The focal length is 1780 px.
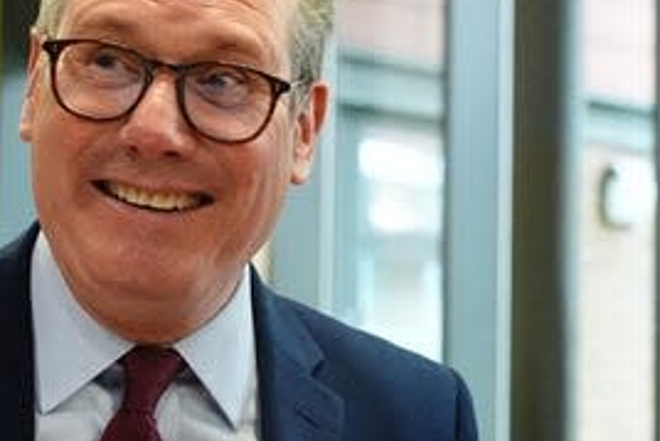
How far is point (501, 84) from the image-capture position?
472 centimetres

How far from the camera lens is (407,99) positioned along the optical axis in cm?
593

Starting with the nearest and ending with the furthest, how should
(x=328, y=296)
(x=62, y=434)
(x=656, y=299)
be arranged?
(x=62, y=434) → (x=656, y=299) → (x=328, y=296)

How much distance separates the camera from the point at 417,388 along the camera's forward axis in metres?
1.79

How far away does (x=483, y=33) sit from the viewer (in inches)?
186

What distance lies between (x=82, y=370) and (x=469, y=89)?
3.18m

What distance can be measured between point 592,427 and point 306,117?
215 inches

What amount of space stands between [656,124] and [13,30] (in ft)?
9.36

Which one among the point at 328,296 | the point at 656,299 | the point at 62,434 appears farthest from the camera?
the point at 328,296

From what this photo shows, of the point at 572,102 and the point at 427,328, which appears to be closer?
the point at 572,102

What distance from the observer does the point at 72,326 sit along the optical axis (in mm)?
1631

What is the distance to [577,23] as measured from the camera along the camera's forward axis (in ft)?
14.1

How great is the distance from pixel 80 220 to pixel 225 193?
14 cm

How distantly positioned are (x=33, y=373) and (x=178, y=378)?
0.14m

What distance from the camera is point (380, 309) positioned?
19.5ft

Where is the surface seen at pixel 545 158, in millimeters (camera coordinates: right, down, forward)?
(507, -144, 4207)

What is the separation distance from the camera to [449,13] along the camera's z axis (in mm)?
4710

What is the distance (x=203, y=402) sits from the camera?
5.44 ft

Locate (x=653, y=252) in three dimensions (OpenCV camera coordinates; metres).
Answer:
(0.75, 0.07, 4.12)

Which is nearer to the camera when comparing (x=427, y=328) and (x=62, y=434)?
(x=62, y=434)

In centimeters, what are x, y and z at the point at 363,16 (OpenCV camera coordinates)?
(11, -67, 587)

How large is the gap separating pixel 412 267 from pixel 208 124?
4.37 m

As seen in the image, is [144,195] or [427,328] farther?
[427,328]
